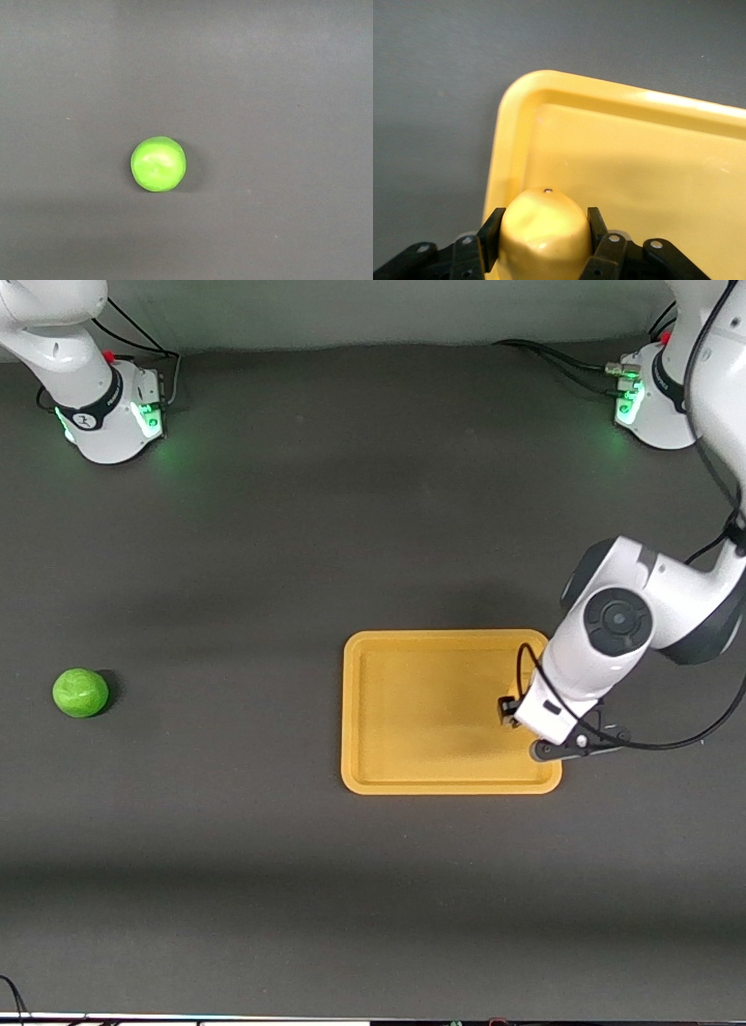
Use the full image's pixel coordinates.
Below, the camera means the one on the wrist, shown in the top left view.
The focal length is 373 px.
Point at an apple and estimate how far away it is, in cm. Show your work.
Position in the image: (158, 162)
Endpoints: (130, 164), (187, 164)
Apparent span = 187 - 130 = 57 px
Actual span: about 7.8 cm
Depth = focal length * actual span / apparent span = 373 * 7.8 / 57 = 51.0 cm
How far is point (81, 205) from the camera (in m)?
0.583
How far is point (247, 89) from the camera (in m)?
0.540
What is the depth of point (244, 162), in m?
0.566
